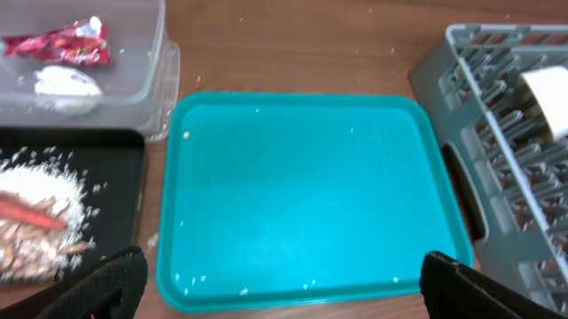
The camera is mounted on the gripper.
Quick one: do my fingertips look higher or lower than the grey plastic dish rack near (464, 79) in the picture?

lower

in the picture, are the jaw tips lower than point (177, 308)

no

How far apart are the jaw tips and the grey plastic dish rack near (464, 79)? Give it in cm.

44.4

